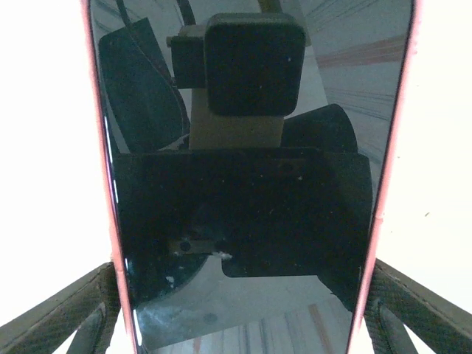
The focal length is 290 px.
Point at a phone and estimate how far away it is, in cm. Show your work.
Pixel: (248, 108)
Edges: (112, 177), (380, 177)
Span in the image = 380 - 112 = 268 px
Actual span: about 7.8 cm
Distance = focal length * actual span / span in the image = 290 * 7.8 / 268 = 8.4 cm
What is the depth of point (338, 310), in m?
0.10
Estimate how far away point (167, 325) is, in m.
0.10
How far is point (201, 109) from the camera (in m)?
0.08
